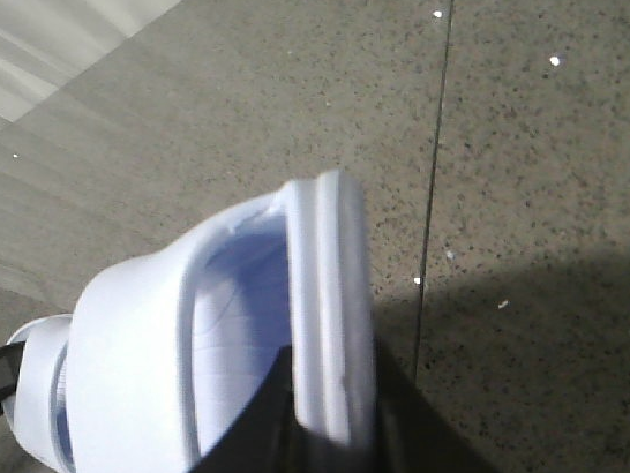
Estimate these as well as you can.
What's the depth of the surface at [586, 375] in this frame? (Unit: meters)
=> About 0.218 m.
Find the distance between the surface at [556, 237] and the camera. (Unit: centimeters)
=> The surface at [556, 237] sits about 24.9 cm away.
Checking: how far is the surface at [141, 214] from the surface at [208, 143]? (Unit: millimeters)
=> About 97 mm.
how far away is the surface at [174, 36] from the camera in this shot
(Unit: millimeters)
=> It's about 680 mm away.
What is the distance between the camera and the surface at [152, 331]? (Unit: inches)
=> Its depth is about 4.7 in.
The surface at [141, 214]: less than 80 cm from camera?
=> Yep
